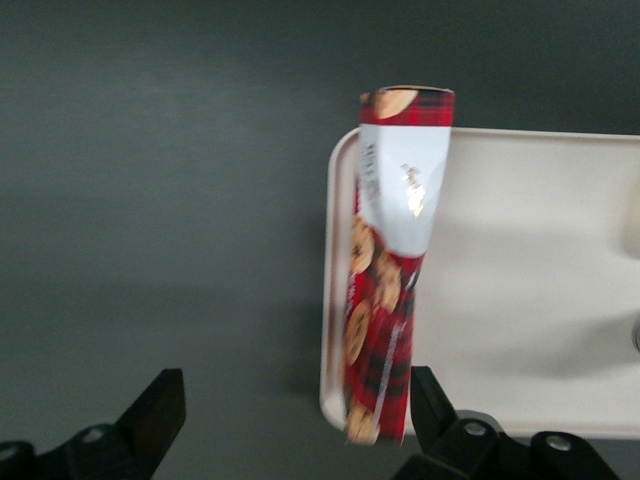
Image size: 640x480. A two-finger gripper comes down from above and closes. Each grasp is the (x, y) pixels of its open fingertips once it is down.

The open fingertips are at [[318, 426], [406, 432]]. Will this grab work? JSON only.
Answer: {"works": false, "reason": "off_balance"}

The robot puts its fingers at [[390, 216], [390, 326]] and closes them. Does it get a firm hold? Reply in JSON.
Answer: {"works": false, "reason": "too_narrow"}

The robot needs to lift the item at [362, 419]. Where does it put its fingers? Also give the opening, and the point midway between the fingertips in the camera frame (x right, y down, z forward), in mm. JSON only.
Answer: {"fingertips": [[337, 270], [434, 279]], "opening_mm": 68, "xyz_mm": [44, 20, 268]}

